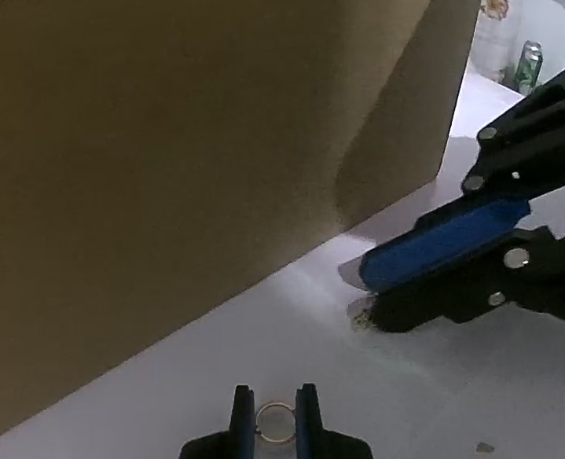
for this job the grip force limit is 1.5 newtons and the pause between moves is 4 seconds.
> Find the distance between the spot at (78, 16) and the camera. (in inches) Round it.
3in
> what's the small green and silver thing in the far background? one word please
can
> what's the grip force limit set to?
the grip force limit is 1.5 newtons.
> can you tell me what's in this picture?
a big brown cardboard surface stands on a pale tabletop, with black mechanical parts, one with a blue pad, at the right and two dark prongs around a thin ring at the bottom.
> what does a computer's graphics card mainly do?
renders images for the display
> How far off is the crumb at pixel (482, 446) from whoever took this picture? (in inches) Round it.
5in
